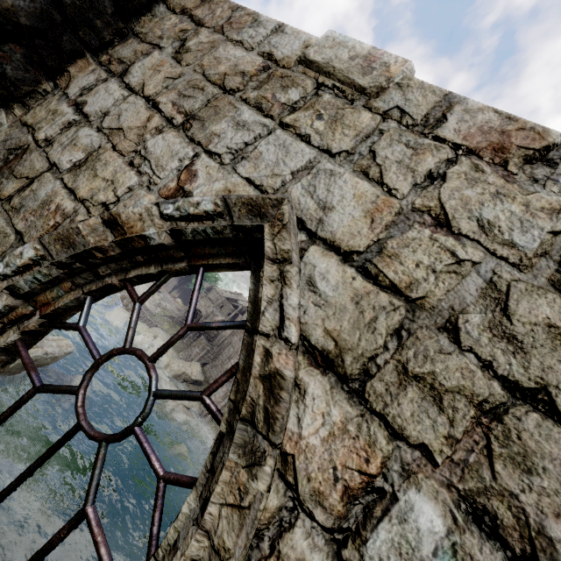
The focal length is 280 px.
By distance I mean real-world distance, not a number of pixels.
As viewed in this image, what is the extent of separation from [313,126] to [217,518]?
1944 mm

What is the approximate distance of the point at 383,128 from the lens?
1.57 metres

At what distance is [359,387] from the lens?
1.10 metres

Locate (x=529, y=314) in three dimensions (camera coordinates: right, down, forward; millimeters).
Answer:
(963, 130, 1083)

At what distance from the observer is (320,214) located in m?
1.43

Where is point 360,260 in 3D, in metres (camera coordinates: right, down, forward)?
(0.37, -0.09, 1.30)

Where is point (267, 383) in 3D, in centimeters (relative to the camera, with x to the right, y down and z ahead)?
(-5, 42, 113)

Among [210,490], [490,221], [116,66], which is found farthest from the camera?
[116,66]

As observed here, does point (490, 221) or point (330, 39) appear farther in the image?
point (330, 39)

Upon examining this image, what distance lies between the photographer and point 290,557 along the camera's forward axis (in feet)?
3.08

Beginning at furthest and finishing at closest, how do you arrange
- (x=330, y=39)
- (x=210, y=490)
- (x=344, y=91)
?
(x=330, y=39) → (x=344, y=91) → (x=210, y=490)

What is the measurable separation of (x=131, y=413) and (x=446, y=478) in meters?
26.2

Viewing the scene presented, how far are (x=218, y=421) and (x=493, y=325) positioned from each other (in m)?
1.25

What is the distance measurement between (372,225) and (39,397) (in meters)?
22.4

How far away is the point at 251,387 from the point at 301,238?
2.40ft

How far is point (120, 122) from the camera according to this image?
2.06 meters

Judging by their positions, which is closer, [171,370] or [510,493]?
[510,493]

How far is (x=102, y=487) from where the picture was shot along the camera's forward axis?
599 inches

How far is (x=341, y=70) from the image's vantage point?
179cm

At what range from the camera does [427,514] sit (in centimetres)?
92

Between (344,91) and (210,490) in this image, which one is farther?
(344,91)

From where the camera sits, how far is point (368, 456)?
3.30 feet

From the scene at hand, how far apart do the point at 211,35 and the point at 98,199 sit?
1666mm
